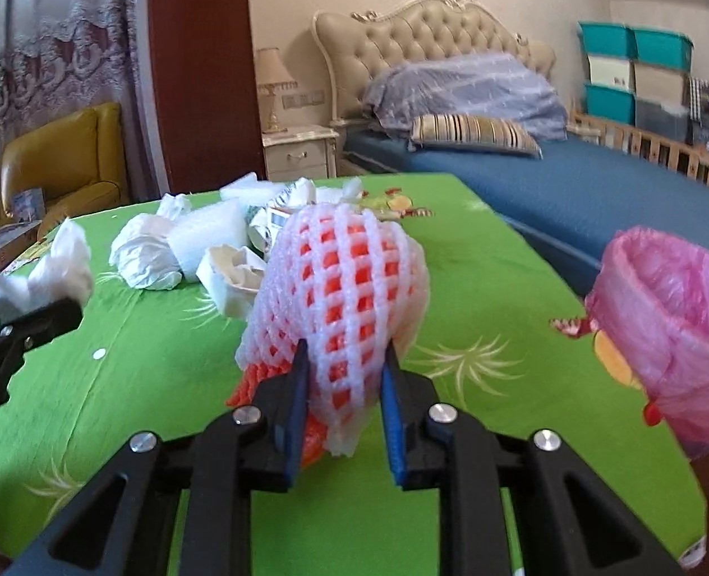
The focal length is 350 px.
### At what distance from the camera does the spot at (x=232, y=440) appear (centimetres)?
6.9 centimetres.

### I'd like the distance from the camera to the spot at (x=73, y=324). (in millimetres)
141 millimetres.

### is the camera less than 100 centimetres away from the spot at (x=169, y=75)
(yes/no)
Yes.

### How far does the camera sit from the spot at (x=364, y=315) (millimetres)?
112 millimetres.

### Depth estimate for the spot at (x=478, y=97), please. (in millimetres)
1584 millimetres.

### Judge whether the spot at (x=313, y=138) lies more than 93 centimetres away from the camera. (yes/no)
Yes.

